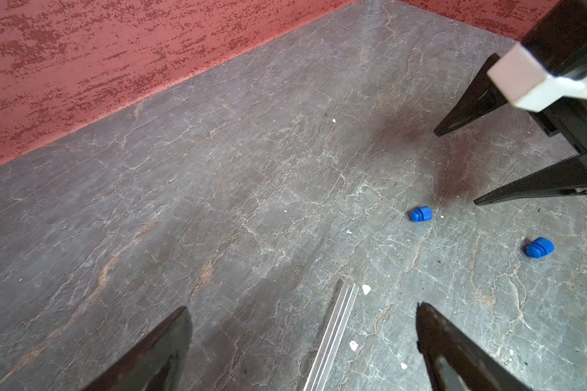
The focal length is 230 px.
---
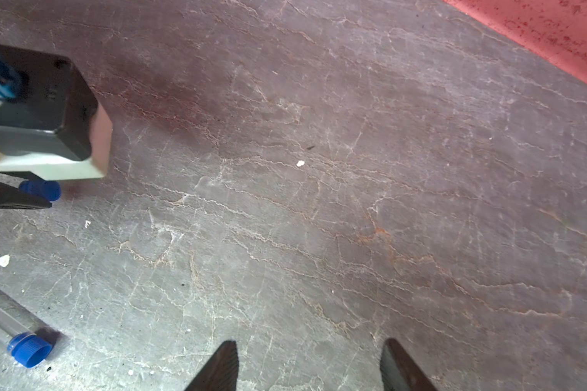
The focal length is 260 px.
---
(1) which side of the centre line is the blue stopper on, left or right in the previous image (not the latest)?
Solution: Right.
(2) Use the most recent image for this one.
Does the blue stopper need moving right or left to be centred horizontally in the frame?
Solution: Right.
